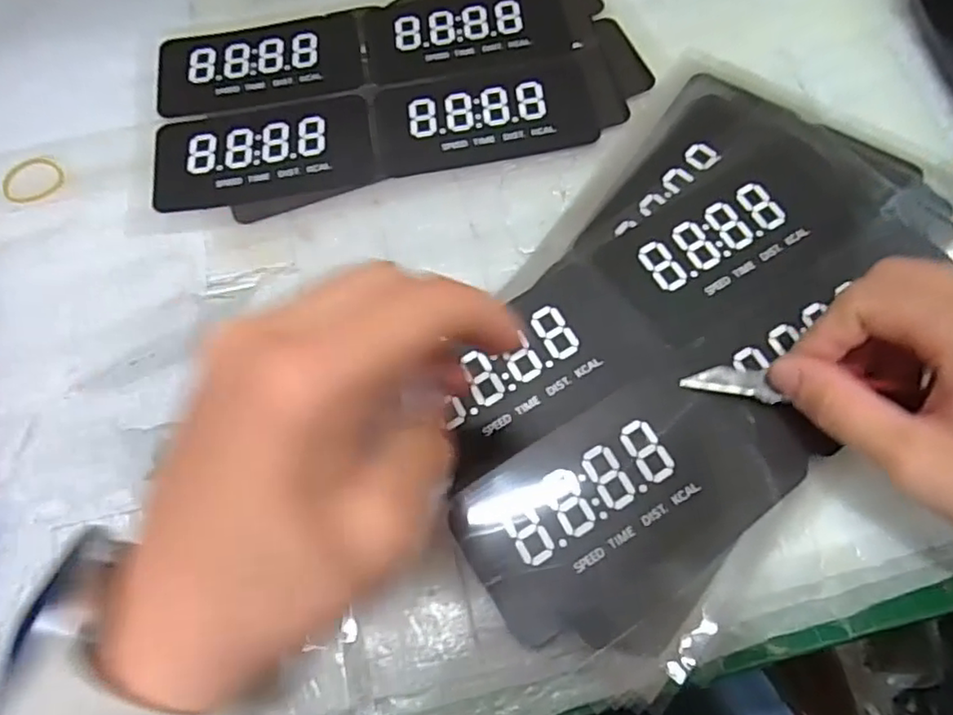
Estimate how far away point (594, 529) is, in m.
0.245
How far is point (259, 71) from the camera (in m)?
0.354
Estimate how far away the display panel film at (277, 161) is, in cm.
32.8
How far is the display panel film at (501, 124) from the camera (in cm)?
33.1
